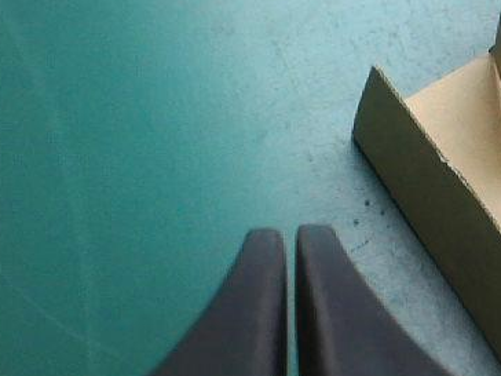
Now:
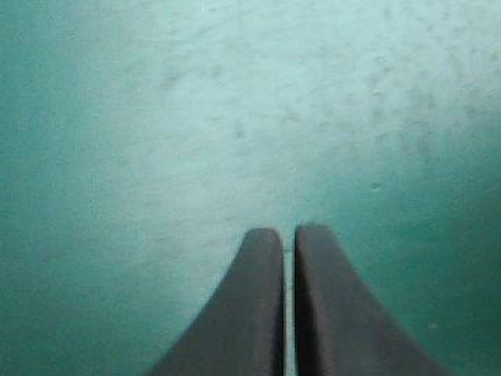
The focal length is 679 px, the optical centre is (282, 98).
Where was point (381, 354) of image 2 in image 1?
on the gripper
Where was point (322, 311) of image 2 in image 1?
on the gripper
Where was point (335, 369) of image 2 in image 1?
on the gripper
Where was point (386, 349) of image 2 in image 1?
on the gripper
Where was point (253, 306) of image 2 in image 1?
on the gripper
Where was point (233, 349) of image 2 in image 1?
on the gripper
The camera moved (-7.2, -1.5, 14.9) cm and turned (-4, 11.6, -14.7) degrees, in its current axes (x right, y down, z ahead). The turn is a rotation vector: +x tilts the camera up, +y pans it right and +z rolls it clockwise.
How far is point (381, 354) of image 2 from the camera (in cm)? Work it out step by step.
Match in image 1: it moves with the camera, so can't triangulate
Depth ≈ 7.7 cm
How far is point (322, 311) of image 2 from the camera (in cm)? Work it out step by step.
Match in image 1: it moves with the camera, so can't triangulate
Depth ≈ 8.7 cm
